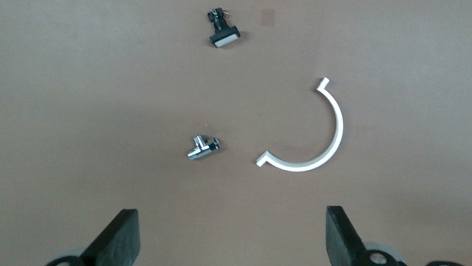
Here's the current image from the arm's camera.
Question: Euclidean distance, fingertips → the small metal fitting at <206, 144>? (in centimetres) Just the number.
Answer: 41.0

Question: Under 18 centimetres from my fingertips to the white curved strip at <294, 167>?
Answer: Nope

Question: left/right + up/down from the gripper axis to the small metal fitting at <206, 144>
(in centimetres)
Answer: left by 7.4 / down by 6.2

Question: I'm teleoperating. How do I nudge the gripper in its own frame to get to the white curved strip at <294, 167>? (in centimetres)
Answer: right by 8.1 / down by 9.9 / forward by 38.7

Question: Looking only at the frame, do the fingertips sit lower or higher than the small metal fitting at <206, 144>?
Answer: Lower

